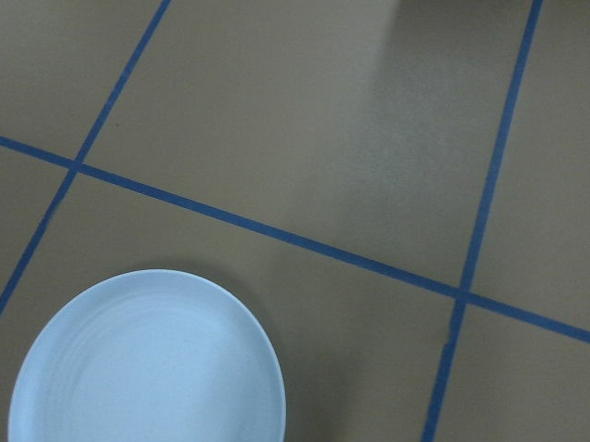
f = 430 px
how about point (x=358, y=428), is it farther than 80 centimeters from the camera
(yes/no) no
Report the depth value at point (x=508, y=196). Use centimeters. 41.2 centimeters
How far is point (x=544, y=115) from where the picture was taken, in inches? 17.1 inches
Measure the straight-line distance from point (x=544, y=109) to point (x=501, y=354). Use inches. 9.9 inches
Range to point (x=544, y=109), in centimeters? 43.6 centimeters
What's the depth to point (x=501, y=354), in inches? 14.7 inches
